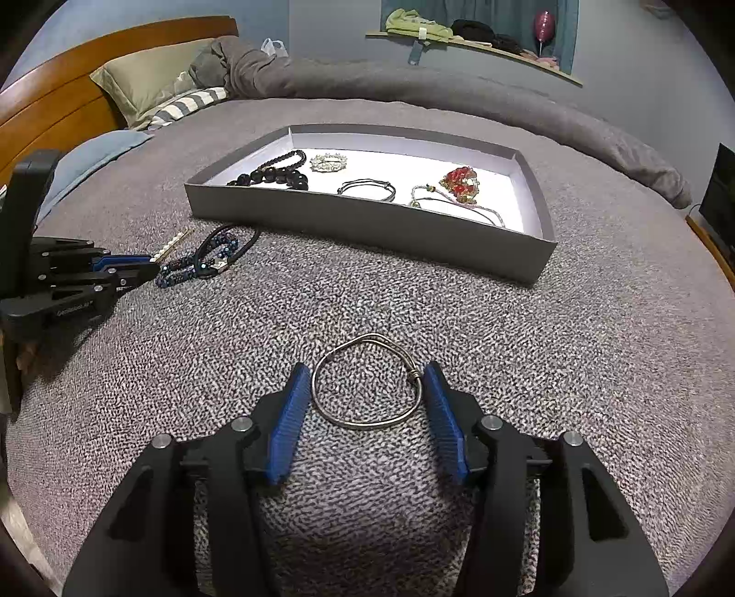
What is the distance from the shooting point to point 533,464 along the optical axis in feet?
0.19

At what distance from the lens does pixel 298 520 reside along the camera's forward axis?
2.96 inches

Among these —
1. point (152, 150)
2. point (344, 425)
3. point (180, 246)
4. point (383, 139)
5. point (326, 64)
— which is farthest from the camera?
point (326, 64)

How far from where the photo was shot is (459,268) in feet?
0.56

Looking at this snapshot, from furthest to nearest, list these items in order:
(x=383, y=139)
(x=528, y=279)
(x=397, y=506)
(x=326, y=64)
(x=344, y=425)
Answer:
1. (x=326, y=64)
2. (x=383, y=139)
3. (x=528, y=279)
4. (x=344, y=425)
5. (x=397, y=506)

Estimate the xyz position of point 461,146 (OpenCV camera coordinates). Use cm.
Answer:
(11.1, -17.6, 27.4)

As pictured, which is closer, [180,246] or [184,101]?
[180,246]

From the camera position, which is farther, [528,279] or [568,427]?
[528,279]

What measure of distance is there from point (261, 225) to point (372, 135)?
0.19 metres

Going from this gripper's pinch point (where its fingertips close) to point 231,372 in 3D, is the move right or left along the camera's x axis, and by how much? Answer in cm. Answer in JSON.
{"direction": "left", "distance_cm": 6.4}

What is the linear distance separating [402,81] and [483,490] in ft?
2.61

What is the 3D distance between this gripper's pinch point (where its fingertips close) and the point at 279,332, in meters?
0.05

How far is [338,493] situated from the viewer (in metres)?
0.08

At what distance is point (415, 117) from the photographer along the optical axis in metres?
0.48

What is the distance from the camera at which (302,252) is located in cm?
18.0

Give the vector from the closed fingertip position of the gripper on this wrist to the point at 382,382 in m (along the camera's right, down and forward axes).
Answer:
(0.007, -0.001, -0.010)

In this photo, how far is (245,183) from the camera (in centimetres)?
25.0

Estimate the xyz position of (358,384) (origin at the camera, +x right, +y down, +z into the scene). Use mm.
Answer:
(-2, 36, 118)

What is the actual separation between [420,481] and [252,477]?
5.9cm

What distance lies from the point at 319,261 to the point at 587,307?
182 millimetres

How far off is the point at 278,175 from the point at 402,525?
0.948 ft

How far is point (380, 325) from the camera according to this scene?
0.14 meters

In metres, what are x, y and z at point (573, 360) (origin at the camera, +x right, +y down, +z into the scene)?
(0.113, 0.032, 0.119)

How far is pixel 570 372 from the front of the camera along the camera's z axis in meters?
0.12

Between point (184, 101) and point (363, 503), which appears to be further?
point (184, 101)

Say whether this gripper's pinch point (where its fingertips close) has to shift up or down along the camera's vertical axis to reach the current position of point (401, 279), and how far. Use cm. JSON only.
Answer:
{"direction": "up", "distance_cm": 4.9}

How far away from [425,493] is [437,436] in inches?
0.89
